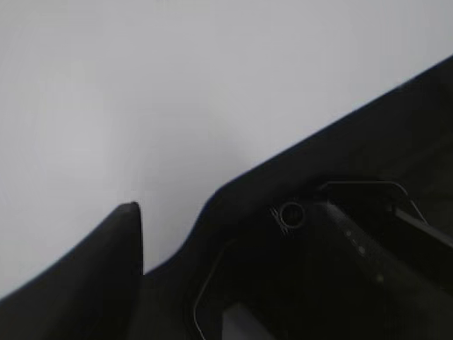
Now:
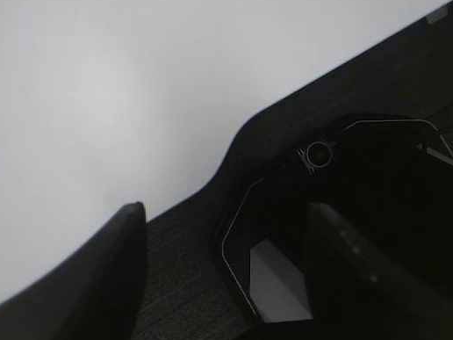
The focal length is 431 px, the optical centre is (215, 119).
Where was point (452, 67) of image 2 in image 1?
[418, 131]
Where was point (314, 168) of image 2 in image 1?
[288, 229]
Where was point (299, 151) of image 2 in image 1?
[273, 211]
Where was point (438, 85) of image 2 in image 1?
[406, 148]
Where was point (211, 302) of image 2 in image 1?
out of view
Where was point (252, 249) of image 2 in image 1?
[225, 313]
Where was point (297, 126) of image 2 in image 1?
[271, 186]
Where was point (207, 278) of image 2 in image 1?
out of view
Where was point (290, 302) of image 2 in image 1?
out of view
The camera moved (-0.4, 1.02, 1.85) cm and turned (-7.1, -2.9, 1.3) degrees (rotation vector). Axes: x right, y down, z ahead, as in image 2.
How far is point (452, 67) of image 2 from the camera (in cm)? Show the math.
Match in image 1: (418, 131)
Lens distortion: small
Corrected for the turn = (418, 131) rotated by (7.1, 2.9, -1.3) degrees = (446, 72)
Disparity in x = 446 − 452 = -6 px, too small to triangulate
Estimated depth ≈ 107.3 cm
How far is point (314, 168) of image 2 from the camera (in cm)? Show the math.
Match in image 1: (288, 229)
Lens distortion: small
Corrected for the turn = (288, 229) rotated by (7.1, 2.9, -1.3) degrees = (311, 172)
Disparity in y = 172 − 168 = 4 px, too small to triangulate
Estimated depth ≈ 88.6 cm
